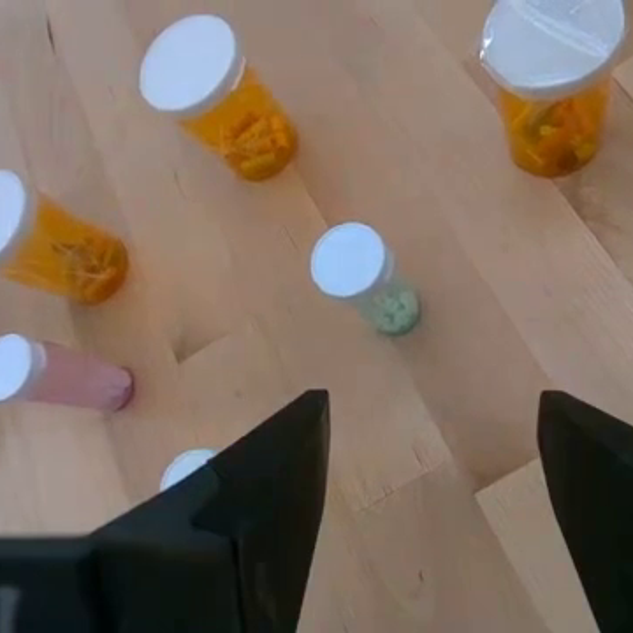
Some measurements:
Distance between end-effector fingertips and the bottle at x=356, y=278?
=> 3.3 inches
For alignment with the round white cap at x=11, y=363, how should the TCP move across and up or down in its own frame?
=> left by 6.1 inches, down by 1.5 inches
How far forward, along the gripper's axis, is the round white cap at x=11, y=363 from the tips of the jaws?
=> 4.0 inches
